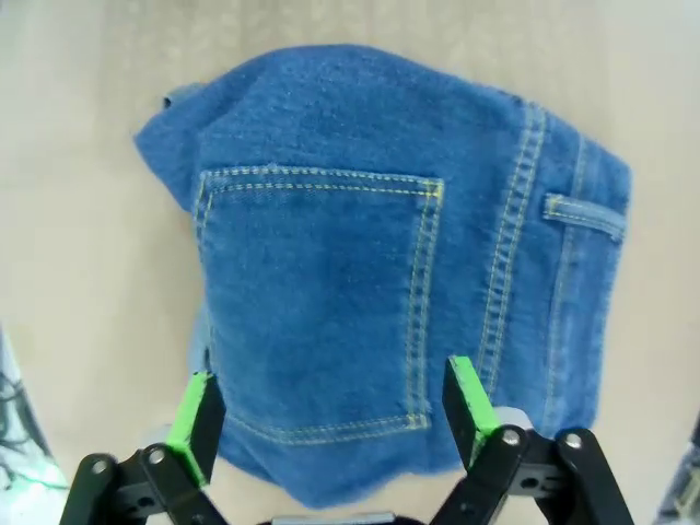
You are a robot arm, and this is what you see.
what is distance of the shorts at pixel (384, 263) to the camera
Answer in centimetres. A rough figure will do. Approx. 18 centimetres
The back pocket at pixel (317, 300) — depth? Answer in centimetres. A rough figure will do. Approx. 17 centimetres
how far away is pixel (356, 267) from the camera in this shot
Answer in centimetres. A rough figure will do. Approx. 18 centimetres
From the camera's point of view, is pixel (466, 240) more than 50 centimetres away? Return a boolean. False
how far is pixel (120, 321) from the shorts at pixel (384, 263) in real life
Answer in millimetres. Approx. 178 millimetres
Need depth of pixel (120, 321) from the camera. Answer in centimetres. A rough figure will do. Approx. 23 centimetres
